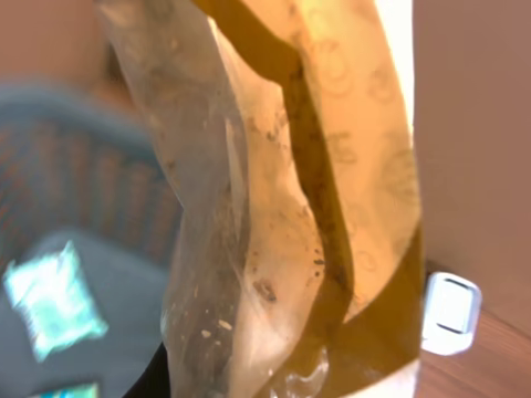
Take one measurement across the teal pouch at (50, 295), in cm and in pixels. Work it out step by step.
Physical span: about 12.4 cm
Opposite edges: (35, 259), (71, 345)
Apparent span = sqrt((71 - 35)^2 + (345 - 259)^2) = 93 px
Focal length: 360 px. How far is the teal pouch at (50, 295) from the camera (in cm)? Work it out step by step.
Distance from the camera = focal length * physical span / apparent span = 360 * 12.4 / 93 = 48.0 cm
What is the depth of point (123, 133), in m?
0.34
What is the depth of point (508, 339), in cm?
71.1
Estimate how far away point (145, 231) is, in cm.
45.3
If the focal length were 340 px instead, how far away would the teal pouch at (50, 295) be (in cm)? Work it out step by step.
Distance from the camera = focal length * physical span / apparent span = 340 * 12.4 / 93 = 45.3 cm
